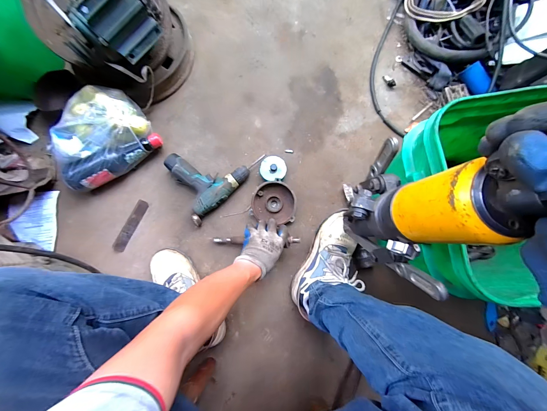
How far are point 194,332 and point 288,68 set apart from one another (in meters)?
0.714

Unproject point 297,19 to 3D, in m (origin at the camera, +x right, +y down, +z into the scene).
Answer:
(0.072, -0.561, 0.721)

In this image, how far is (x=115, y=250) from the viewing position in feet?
2.197

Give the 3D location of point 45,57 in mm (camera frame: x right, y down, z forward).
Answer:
(-651, -422, 682)

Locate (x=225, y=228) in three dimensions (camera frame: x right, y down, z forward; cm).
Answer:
(-13.6, 6.5, 67.9)

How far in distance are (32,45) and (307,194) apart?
83.6cm

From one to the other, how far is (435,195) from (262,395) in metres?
0.641

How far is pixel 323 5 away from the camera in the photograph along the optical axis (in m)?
0.719

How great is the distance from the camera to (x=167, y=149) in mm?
706

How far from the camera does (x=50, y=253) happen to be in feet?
1.505

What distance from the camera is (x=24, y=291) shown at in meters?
0.242

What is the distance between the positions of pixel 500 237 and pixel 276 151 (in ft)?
1.915

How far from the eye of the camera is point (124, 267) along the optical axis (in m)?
0.659

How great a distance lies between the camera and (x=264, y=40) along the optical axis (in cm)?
72.2

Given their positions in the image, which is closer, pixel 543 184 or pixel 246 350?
pixel 543 184

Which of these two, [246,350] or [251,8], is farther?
[251,8]

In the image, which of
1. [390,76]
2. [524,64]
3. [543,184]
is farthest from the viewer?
[390,76]

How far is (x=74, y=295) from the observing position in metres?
0.286

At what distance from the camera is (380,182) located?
0.332 metres

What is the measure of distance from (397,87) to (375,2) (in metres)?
0.266

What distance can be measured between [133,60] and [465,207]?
70.0 cm

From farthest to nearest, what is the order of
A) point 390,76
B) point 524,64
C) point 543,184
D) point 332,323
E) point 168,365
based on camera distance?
point 390,76 → point 524,64 → point 332,323 → point 168,365 → point 543,184

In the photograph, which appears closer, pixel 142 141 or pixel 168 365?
pixel 168 365
